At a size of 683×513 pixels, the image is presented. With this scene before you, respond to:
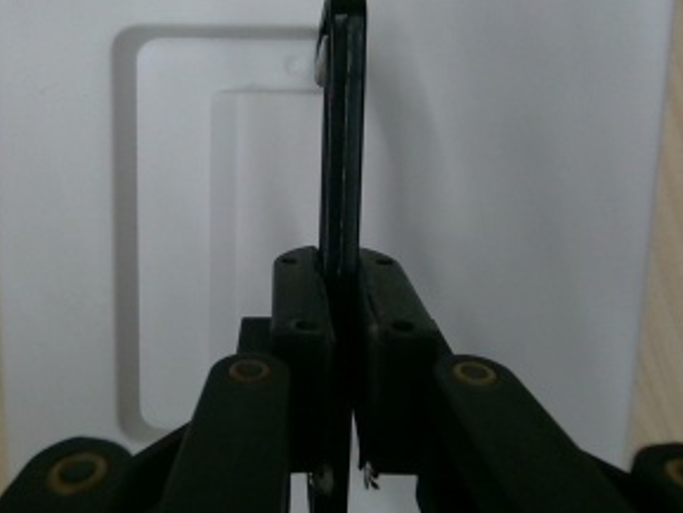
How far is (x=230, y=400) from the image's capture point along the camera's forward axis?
0.210 feet

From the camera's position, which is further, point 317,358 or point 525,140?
point 525,140

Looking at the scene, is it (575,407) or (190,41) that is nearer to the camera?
(190,41)

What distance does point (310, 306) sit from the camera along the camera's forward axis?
0.08 metres

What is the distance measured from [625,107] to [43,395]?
206mm

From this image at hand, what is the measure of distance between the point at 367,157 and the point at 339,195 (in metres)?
0.07

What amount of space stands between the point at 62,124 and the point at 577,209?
16.3 centimetres

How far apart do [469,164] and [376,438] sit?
0.11 meters

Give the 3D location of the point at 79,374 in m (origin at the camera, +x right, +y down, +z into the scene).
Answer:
(-0.086, 0.039, 0.159)

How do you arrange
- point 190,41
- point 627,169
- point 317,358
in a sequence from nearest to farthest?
point 317,358 → point 190,41 → point 627,169

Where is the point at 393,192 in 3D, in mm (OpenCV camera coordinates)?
(16, -20, 163)

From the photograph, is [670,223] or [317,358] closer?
[317,358]

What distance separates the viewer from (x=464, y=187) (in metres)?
0.17

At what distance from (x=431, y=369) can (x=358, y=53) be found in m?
0.05

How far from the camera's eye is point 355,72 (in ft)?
0.29

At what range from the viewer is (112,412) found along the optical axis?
6.39 inches

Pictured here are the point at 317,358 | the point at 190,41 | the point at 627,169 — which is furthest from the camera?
the point at 627,169

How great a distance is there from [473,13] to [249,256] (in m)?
0.10

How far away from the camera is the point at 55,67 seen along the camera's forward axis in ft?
0.48

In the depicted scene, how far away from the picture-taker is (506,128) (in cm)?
16.4

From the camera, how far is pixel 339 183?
0.09 m

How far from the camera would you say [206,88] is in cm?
15.2

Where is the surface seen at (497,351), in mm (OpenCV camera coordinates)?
(50, 31, 175)
